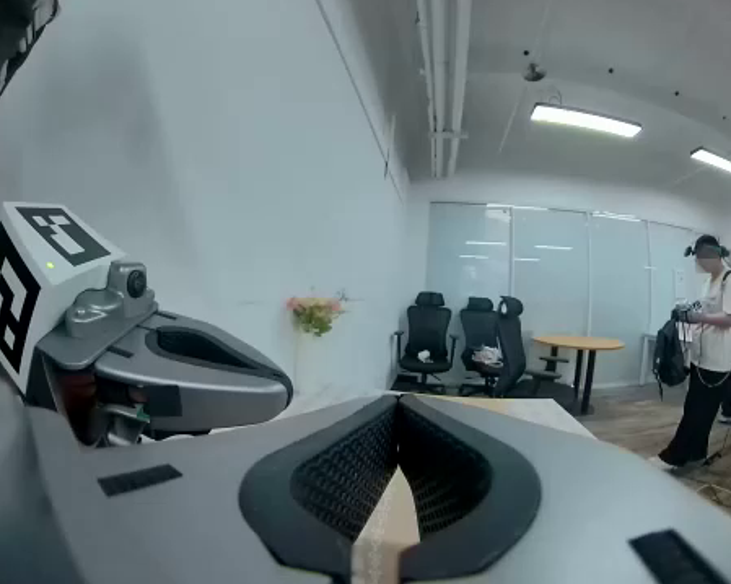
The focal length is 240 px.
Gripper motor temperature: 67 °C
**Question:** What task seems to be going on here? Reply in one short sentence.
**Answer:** A pair of grippers seems to be working over a pale tabletop, but the exact task isn't clear.

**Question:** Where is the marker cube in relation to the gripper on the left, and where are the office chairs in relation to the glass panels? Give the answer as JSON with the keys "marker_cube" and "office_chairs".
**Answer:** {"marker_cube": "on the gripper on the left", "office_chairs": "in front of the glass panels"}

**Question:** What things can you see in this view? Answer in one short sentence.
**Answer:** I can see two grey grippers, a cube with black and white markers, flowers, black office chairs, a wooden-topped table, glass panels, ceiling lights and a person.

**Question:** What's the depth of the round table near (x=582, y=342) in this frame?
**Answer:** Estimated at 182 centimetres.

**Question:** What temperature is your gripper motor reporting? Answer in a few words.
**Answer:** 67 °C

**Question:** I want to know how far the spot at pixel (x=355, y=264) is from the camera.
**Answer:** Its depth is about 127 centimetres.

